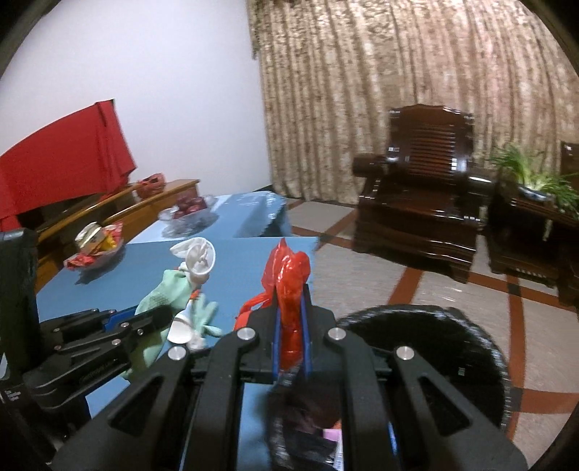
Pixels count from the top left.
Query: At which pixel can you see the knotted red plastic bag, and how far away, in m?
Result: (290, 286), 0.11 metres
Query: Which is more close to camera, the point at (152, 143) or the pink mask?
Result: no pink mask visible
